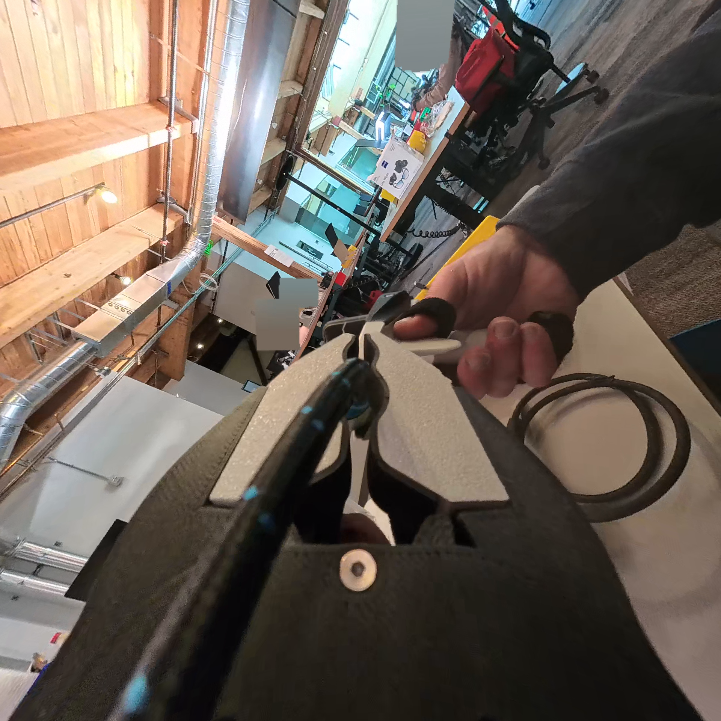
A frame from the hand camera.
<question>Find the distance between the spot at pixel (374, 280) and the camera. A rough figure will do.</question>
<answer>4.1 meters</answer>
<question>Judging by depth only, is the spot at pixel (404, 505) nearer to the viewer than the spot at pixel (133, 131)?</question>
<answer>Yes</answer>
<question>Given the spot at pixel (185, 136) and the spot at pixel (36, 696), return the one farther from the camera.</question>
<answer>The spot at pixel (185, 136)</answer>
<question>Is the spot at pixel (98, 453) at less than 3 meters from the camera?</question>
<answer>No</answer>
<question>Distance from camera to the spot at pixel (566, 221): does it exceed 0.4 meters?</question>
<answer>No</answer>
